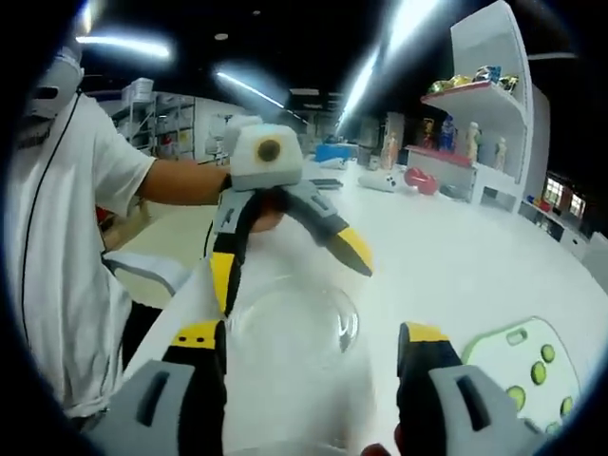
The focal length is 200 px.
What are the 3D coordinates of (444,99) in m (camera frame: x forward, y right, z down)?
(0.791, 0.747, -0.746)

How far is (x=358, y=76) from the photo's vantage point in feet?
12.195

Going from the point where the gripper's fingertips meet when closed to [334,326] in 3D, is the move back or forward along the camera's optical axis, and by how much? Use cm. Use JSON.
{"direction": "forward", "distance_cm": 3.2}

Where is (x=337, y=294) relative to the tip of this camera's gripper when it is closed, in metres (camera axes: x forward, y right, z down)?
(0.068, 0.012, 0.012)

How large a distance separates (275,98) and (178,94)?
3.277 meters

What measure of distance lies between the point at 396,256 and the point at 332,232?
136mm

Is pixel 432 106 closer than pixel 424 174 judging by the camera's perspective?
No

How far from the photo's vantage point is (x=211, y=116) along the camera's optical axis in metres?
4.367

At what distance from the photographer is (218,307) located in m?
0.165

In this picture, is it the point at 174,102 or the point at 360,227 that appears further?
the point at 174,102

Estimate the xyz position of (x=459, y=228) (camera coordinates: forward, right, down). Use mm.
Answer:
(373, 332, 0)

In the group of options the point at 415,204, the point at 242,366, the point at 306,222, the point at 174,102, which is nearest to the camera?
the point at 242,366

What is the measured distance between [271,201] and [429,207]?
458 millimetres

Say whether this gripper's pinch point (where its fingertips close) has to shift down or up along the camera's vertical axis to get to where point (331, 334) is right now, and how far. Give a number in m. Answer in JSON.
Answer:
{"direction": "down", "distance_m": 0.034}

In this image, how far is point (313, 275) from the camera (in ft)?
0.731

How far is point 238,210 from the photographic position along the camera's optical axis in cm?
17.7

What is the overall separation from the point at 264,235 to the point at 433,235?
0.305 metres

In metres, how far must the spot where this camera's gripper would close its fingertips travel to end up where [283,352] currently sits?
0.054

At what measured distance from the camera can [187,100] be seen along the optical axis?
10.305 feet

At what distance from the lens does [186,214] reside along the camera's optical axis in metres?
2.236

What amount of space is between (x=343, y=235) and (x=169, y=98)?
5.104 meters

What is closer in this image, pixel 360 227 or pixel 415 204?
pixel 360 227

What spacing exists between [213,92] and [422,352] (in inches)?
239.66

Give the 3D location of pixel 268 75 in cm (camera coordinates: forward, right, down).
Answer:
(401.9, -121.0, -401.9)

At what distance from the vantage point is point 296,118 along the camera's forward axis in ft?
19.319

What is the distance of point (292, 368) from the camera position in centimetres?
12.0

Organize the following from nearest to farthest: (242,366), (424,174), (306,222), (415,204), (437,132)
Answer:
(242,366)
(306,222)
(415,204)
(424,174)
(437,132)
